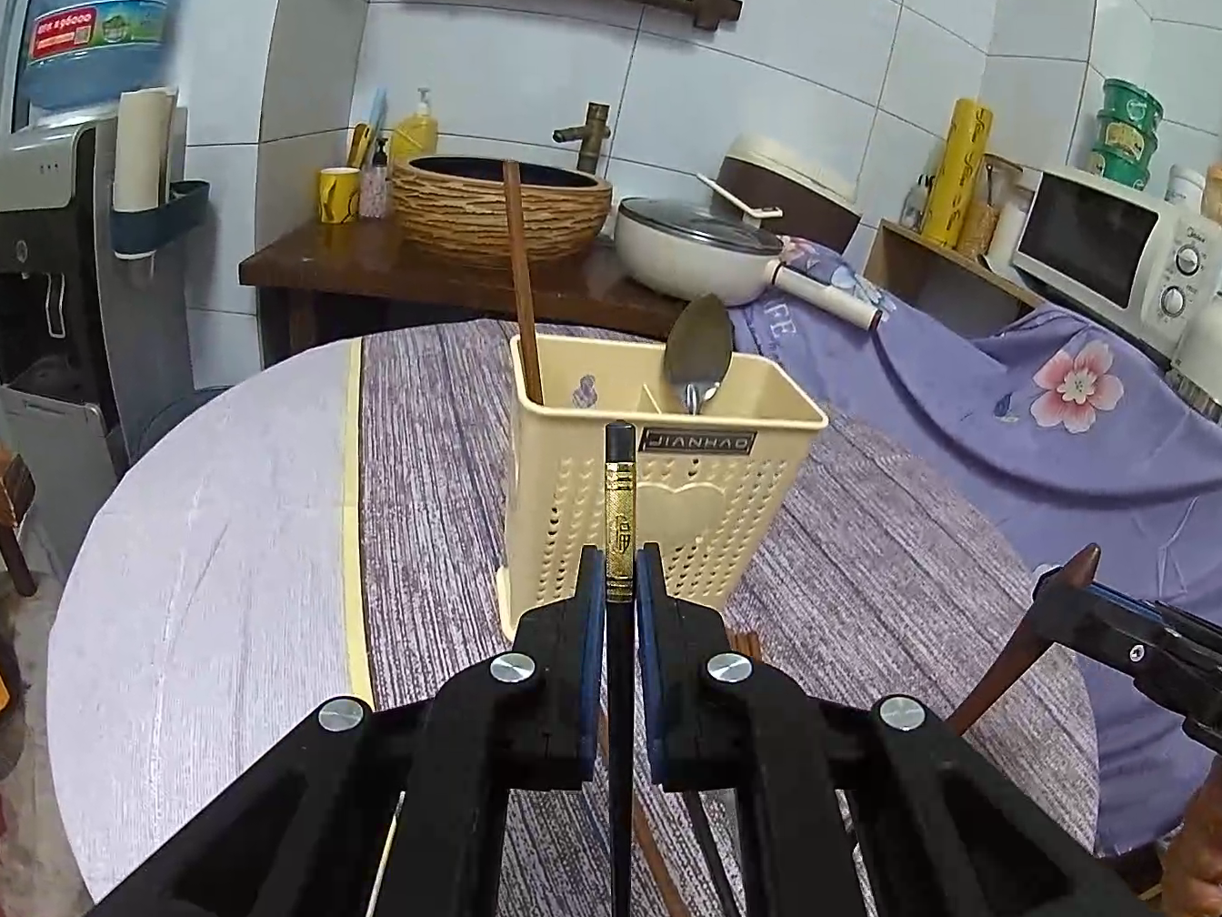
[request] In camera depth, does carrying the spoon at (702, 340) to the woven basin at (449, 200) take it farther from the lens or closer to the lens?
[reply] farther
[request] If the cream utensil holder at (712, 479) stays put, which way does the microwave at (1090, 257) go to reach it, right or left?
[reply] left
[request] From the microwave at (1090, 257) to the woven basin at (449, 200): what is the 3D move in camera-relative left/right, up/down and forward/back? In centimeters, please. Roughly is fine. Use signs: + is left and up and forward.
[reply] [+109, +3, +3]
